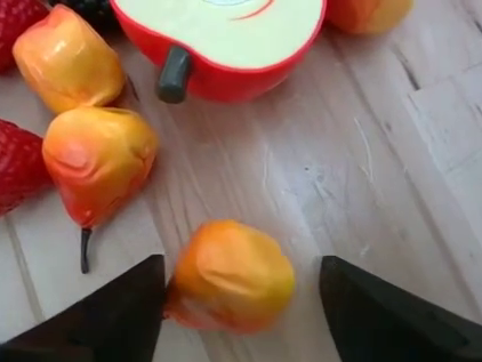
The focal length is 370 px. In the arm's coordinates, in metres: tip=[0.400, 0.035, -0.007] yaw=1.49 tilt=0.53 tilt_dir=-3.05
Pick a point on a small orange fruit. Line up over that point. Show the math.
Small orange fruit: pixel (231, 278)
Spot straight below the gripper: (245, 270)
Gap right in the picture ≈ -0.004 m
Gap up in the picture ≈ -0.002 m
Picture right, in the arm's axes = (cos(yaw), sin(yaw)) = (cos(1.49), sin(1.49)) = (0.081, 0.997)
Picture up, in the arm's axes = (-sin(yaw), cos(yaw)) = (-0.997, 0.081)
Move = gap right * picture right + gap up * picture up = -0.004 * (0.081, 0.997) + (-0.002) * (-0.997, 0.081) = (0.002, -0.004) m
Goal = tip + move = (0.400, 0.035) + (0.002, -0.004) = (0.402, 0.031) m
Distance to move = sqrt(0.002^2 + (-0.004)^2) = 0.004 m
Lined up already (within 0.02 m)? 0.004 < 0.02, so yes
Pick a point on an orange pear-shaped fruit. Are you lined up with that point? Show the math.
Orange pear-shaped fruit: pixel (99, 160)
Spot straight below the gripper: (245, 270)
Gap right in the picture ≈ -0.036 m
Gap up in the picture ≈ 0.028 m
Picture right, in the arm's axes = (cos(yaw), sin(yaw)) = (cos(1.49), sin(1.49)) = (0.081, 0.997)
Picture up, in the arm's axes = (-sin(yaw), cos(yaw)) = (-0.997, 0.081)
Move = gap right * picture right + gap up * picture up = -0.036 * (0.081, 0.997) + 0.028 * (-0.997, 0.081) = (-0.031, -0.034) m
Goal = tip + move = (0.400, 0.035) + (-0.031, -0.034) = (0.369, 0.001) m
Distance to move = sqrt((-0.031)^2 + (-0.034)^2) = 0.046 m
Lined up (within 0.02 m)? 0.046 >= 0.02, so no
